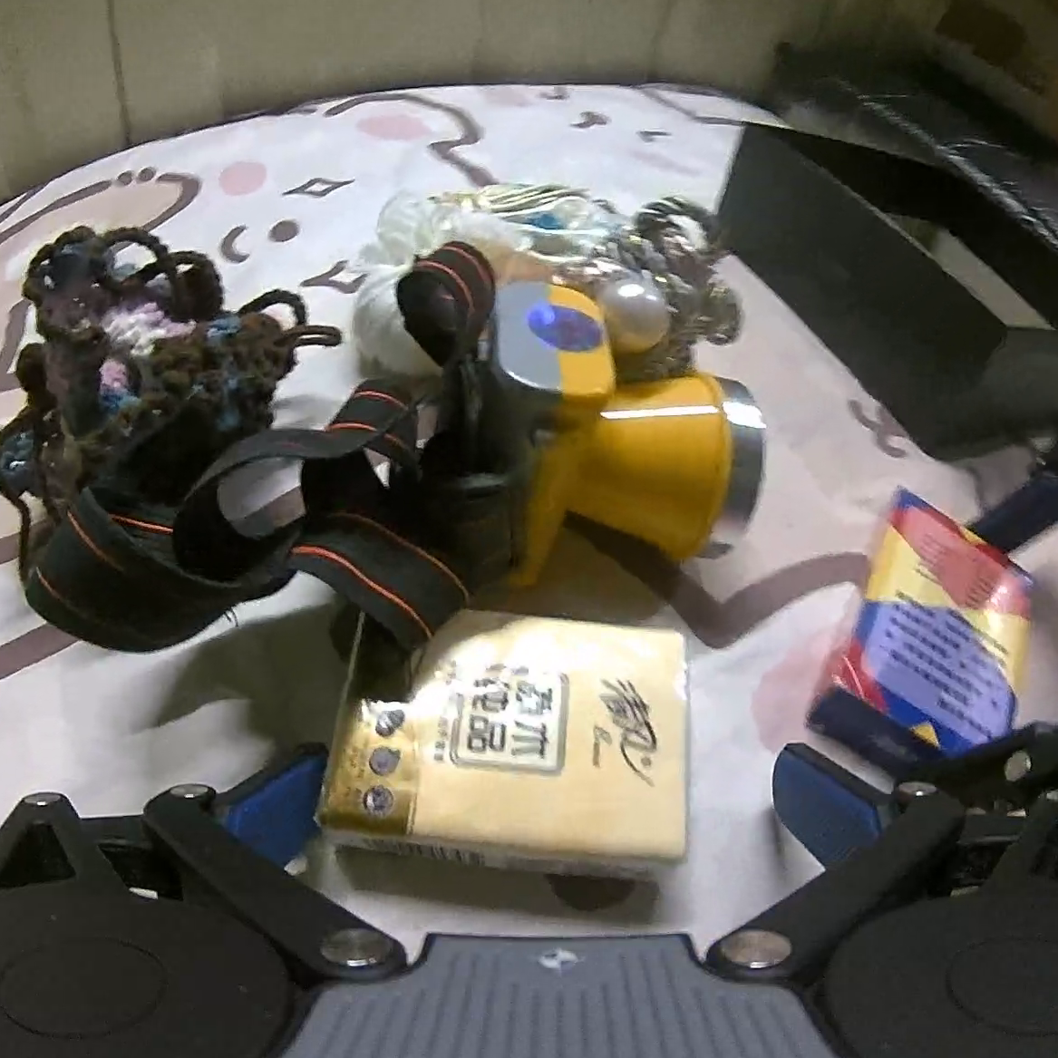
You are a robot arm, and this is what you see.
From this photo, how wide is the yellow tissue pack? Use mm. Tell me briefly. Somewhere near 72 mm.
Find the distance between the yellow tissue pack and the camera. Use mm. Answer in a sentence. It's roughly 132 mm from the lens.
